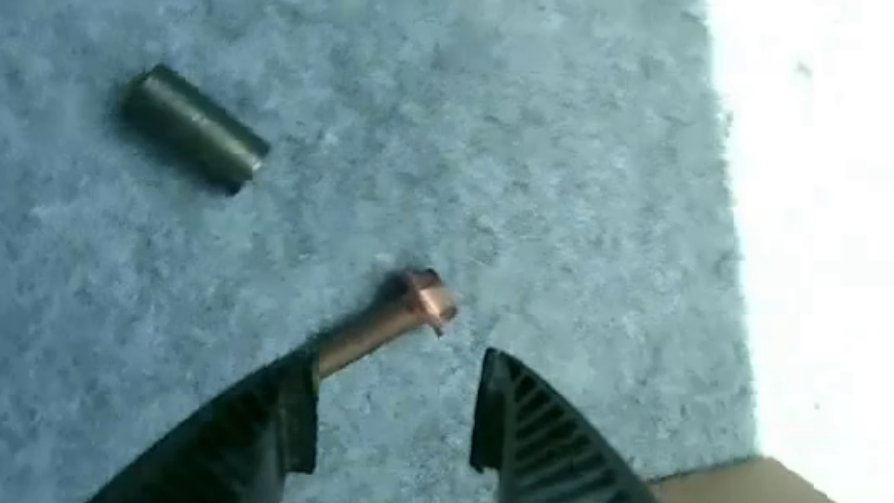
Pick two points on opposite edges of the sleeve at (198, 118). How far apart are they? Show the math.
Actual size ≈ 1.6 cm
Opposite edges: (175, 151), (213, 98)
Size in the image = √((213 - 175)² + (151 - 98)²) = 65 px
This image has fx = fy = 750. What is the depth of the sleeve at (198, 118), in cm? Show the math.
Depth = focal length · actual size / size in the image = 750 · 1.6 / 65 = 18.5 cm
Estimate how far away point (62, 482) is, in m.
0.209
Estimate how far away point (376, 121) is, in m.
0.209
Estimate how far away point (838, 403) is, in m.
0.263
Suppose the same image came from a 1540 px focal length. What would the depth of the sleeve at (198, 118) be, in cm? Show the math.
Depth = focal length · actual size / size in the image = 1540 · 1.6 / 65 = 37.9 cm
